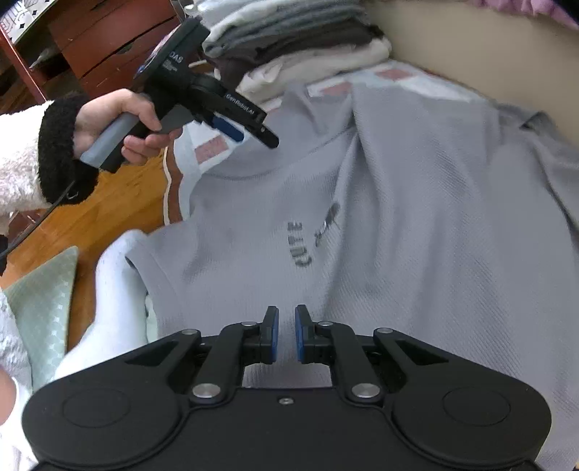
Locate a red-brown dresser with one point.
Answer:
(108, 39)

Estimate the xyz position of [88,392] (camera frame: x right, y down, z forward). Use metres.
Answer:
(-0.049, 0.034, 0.047)

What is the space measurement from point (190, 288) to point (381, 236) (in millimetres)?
164

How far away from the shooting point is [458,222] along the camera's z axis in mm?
197

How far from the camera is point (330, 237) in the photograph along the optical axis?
219mm

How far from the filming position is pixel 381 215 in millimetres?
221

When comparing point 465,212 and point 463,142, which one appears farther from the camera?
point 463,142

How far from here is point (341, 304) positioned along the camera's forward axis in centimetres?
18.5

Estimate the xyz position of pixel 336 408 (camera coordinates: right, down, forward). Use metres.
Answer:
(0.011, 0.035, 0.053)

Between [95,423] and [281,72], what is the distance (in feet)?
1.734

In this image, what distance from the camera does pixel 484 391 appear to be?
49mm

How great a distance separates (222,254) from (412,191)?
0.600 ft

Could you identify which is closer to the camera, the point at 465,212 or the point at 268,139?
the point at 465,212

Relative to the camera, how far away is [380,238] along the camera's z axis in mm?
208

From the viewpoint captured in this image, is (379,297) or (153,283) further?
(153,283)

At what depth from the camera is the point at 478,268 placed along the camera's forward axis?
0.556ft

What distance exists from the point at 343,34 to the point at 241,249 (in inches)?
18.35

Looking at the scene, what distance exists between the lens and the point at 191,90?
22.8 centimetres

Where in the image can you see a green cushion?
(43,308)
